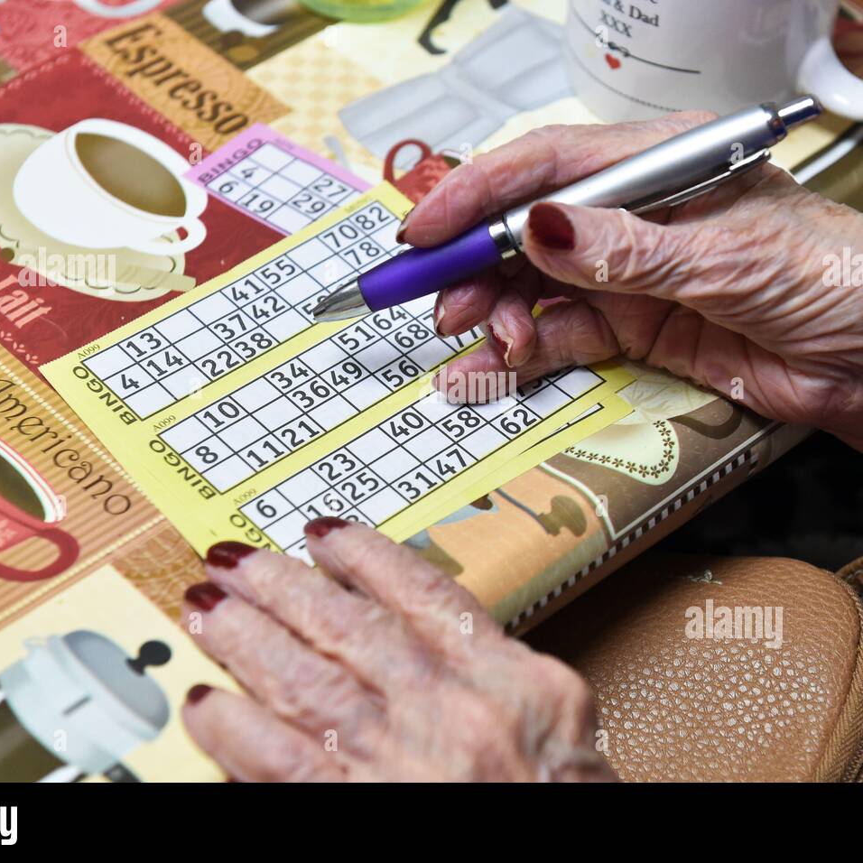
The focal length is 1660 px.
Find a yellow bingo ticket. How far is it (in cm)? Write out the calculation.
Pixel: (306, 399)
Edges: (57, 390), (616, 399)
Apparent size = √((616 − 57)² + (399 − 390)²) = 559 px
Physical size ≈ 14.9 cm
Depth = focal length × physical size ÷ apparent size = 1660 × 14.9 ÷ 559 = 44.2 cm
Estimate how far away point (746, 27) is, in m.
0.48
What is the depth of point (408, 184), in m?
0.50
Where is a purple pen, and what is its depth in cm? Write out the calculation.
Pixel: (601, 188)
Edges: (313, 315), (820, 107)
Apparent size = √((820 − 313)² + (315 − 107)²) = 548 px
Physical size ≈ 14.2 cm
Depth = focal length × physical size ÷ apparent size = 1660 × 14.2 ÷ 548 = 43.0 cm
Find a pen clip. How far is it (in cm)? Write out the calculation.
Pixel: (699, 186)
Edges: (627, 211), (768, 156)
Apparent size = √((768 − 627)² + (211 − 156)²) = 151 px
Physical size ≈ 4.0 cm
Depth = focal length × physical size ÷ apparent size = 1660 × 4.0 ÷ 151 = 44.0 cm
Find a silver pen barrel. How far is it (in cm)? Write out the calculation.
Pixel: (673, 162)
Edges: (497, 230), (819, 106)
Apparent size = √((819 − 497)² + (230 − 106)²) = 345 px
Physical size ≈ 8.9 cm
Depth = focal length × physical size ÷ apparent size = 1660 × 8.9 ÷ 345 = 42.8 cm
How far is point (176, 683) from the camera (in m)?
0.40
